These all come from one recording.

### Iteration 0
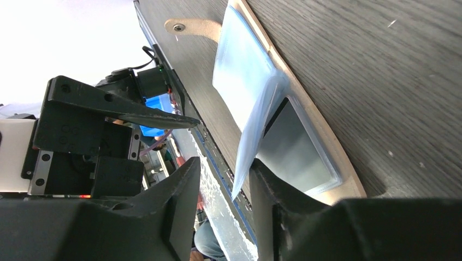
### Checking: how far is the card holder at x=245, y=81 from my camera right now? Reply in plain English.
I'd estimate 18.3 cm.

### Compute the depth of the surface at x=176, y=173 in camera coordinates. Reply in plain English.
I'd say 11.2 cm.

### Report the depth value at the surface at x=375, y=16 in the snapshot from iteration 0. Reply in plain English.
Looks like 8.5 cm.

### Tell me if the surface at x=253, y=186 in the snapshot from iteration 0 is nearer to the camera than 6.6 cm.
no


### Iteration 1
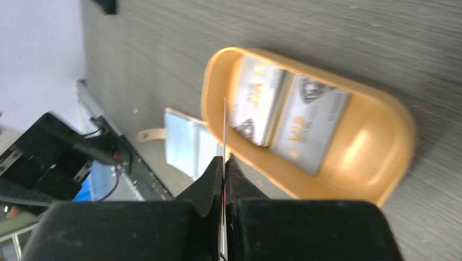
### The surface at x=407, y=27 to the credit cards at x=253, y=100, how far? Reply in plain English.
Best guess: 13.3 cm.


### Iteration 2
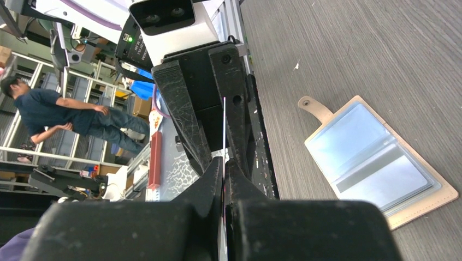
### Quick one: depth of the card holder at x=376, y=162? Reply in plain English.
About 28.1 cm.


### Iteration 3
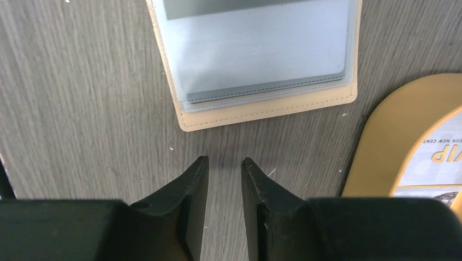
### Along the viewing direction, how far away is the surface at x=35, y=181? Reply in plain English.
The camera is 15.5 cm from the surface at x=35, y=181.

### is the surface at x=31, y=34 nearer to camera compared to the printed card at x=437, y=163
yes

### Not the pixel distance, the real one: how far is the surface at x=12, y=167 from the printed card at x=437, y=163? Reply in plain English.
I'd say 27.2 cm.

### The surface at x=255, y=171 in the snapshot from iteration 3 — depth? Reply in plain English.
Its depth is about 11.4 cm.

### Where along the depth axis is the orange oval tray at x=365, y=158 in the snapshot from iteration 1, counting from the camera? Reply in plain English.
It's 18.9 cm away.

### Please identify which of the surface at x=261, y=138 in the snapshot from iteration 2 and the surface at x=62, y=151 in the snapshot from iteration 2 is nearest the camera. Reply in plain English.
The closer one is the surface at x=261, y=138 in the snapshot from iteration 2.

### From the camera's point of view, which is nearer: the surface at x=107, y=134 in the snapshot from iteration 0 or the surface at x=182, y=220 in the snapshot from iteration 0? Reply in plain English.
Looks like the surface at x=182, y=220 in the snapshot from iteration 0.

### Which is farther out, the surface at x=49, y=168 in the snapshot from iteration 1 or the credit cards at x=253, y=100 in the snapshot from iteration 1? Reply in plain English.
The surface at x=49, y=168 in the snapshot from iteration 1 is further.

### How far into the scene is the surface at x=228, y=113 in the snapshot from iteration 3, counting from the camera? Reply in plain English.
The surface at x=228, y=113 in the snapshot from iteration 3 sits about 13.7 cm away.

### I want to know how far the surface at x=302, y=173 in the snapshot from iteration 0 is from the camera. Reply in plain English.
16.1 cm or so.

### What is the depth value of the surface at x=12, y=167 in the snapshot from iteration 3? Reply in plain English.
Close to 14.9 cm.

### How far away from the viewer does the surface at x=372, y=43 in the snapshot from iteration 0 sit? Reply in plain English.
Approximately 9.0 cm.

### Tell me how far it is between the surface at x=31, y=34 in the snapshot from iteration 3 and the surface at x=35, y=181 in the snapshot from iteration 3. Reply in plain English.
approx 9.7 cm

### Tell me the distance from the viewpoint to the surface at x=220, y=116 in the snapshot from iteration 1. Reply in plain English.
Around 27.2 cm.

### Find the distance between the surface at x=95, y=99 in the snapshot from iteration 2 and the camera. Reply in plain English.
Depth: 427.9 cm.

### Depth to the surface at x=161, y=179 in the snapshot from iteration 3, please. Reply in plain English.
The depth is 16.2 cm.

